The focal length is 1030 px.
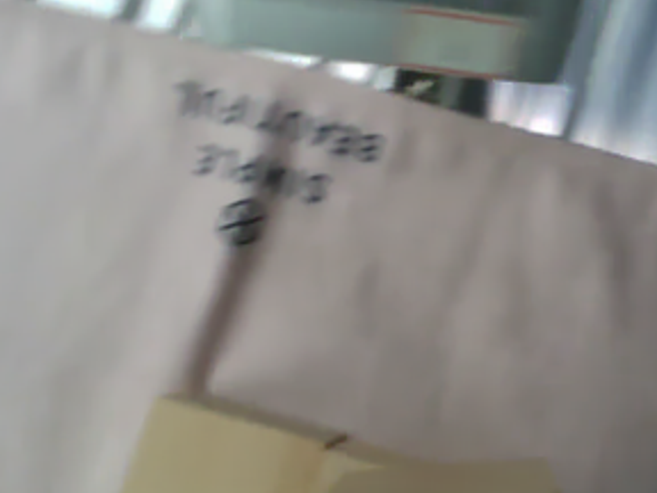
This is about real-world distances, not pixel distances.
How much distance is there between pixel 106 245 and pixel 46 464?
0.09 m

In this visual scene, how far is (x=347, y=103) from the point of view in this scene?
1.322ft

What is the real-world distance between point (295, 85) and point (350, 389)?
0.390ft

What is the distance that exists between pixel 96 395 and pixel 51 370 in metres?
0.02

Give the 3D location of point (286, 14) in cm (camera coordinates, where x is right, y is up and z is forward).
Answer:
(-0.9, 4.9, 22.4)

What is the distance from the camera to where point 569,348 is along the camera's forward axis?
1.267 ft

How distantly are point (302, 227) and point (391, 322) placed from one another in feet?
0.17

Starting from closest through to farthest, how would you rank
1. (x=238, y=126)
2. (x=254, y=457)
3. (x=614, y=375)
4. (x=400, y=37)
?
(x=400, y=37) < (x=254, y=457) < (x=614, y=375) < (x=238, y=126)

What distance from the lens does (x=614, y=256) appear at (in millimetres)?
387

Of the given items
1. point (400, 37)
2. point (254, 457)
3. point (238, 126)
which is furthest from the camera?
point (238, 126)

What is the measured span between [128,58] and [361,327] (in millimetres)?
139

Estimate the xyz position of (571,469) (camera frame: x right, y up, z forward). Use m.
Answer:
(0.092, -0.085, 0.381)

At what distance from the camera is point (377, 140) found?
1.320 ft

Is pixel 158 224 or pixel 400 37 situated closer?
pixel 400 37

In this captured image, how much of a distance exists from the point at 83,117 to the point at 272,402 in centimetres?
13.3

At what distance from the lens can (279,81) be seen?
0.41 metres

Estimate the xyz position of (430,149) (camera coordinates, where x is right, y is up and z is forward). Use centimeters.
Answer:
(3.9, 3.8, 40.0)

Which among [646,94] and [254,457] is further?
[646,94]

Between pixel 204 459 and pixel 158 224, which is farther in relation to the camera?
pixel 158 224

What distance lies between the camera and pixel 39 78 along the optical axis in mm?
422

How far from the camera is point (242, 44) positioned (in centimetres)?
22.9

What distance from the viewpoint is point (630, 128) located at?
397 millimetres

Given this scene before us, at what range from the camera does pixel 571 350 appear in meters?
0.39
